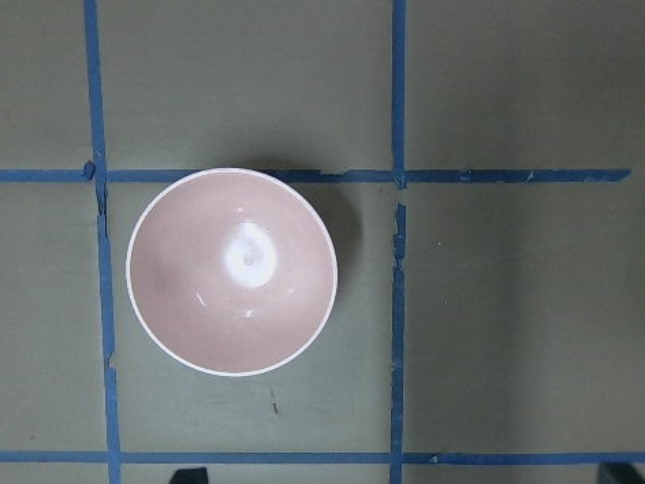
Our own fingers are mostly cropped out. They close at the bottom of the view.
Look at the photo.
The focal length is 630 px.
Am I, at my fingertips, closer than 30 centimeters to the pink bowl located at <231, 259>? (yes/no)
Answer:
No.
